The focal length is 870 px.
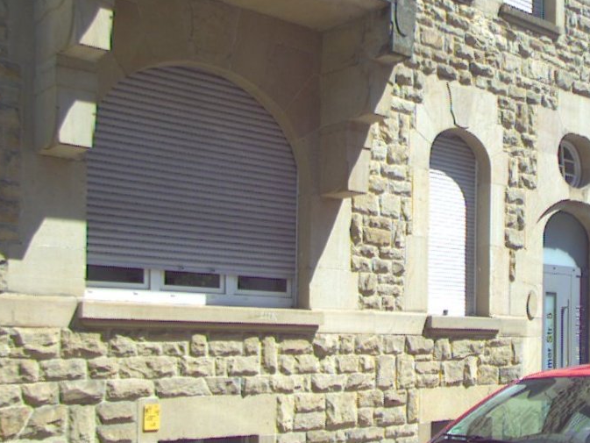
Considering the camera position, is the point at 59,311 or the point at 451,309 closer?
the point at 59,311

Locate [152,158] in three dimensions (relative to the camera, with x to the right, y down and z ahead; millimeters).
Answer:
(-1194, -501, 7694)

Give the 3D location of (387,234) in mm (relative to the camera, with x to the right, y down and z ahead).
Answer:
(963, 133, 8912)

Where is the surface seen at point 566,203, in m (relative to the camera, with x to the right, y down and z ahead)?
(3.52, -0.22, 11.12)

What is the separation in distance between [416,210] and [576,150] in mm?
3446

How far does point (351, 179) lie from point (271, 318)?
1.47 m

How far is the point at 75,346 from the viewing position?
6.83 metres

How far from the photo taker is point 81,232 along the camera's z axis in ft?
23.0

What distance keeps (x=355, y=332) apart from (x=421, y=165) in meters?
1.96

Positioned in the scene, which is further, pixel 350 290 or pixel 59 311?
pixel 350 290

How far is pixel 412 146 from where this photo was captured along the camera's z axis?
364 inches

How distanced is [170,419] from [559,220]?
6.18 meters

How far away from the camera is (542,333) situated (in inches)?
408

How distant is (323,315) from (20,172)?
2.95 m

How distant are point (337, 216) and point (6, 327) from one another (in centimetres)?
330

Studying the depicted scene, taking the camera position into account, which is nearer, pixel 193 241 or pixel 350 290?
pixel 193 241

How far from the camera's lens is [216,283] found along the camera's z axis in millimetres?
8026

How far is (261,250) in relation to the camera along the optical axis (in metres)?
8.29

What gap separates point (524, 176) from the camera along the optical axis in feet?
33.7

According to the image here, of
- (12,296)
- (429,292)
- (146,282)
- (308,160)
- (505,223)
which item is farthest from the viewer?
(505,223)

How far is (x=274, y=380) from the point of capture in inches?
309

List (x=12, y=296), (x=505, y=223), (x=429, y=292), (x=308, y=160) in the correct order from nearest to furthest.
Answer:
(x=12, y=296) < (x=308, y=160) < (x=429, y=292) < (x=505, y=223)

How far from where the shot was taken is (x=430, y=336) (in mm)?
9046
